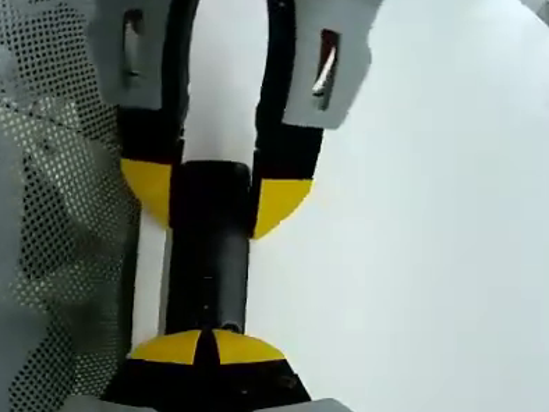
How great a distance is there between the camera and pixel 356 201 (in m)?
0.18

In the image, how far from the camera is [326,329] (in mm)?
156

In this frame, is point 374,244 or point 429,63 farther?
point 429,63

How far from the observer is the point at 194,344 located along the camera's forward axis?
0.09m

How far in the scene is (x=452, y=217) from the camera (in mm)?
190

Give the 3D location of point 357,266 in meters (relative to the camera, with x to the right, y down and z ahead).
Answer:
(0.051, 0.036, 0.168)

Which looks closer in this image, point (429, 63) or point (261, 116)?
point (261, 116)

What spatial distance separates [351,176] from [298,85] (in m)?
0.10

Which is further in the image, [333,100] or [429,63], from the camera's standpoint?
[429,63]

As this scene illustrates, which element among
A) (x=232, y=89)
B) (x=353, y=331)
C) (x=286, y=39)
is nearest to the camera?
(x=286, y=39)

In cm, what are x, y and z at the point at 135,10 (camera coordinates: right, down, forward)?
(-3.6, -5.7, 6.3)

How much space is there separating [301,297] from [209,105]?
13.1cm

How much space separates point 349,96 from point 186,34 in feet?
0.19

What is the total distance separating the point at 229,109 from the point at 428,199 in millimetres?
151

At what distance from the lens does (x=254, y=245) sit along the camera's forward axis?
16.2 cm

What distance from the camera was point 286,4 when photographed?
72 millimetres

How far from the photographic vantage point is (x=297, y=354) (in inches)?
5.87

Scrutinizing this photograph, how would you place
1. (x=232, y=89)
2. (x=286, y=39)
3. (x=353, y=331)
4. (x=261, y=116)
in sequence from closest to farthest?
(x=286, y=39)
(x=261, y=116)
(x=353, y=331)
(x=232, y=89)

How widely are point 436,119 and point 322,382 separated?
212 mm

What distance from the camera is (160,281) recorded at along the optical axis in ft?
0.48

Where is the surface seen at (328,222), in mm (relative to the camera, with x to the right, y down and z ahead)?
(32, 9, 173)

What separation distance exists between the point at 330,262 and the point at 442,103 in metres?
0.18

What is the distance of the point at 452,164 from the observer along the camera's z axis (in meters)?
0.20
